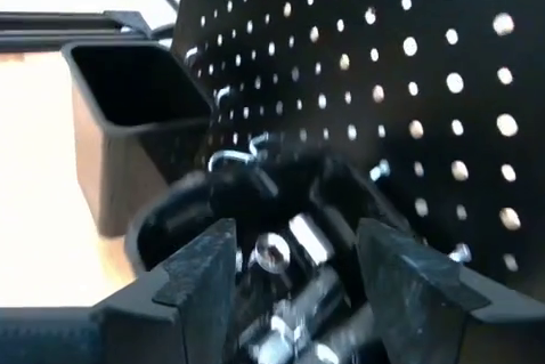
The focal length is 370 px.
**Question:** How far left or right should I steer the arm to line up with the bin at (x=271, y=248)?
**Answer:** 6 millimeters left

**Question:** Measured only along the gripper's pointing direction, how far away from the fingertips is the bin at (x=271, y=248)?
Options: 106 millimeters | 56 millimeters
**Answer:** 56 millimeters

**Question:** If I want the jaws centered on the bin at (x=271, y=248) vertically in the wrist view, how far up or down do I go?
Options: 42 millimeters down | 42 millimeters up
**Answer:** 42 millimeters down

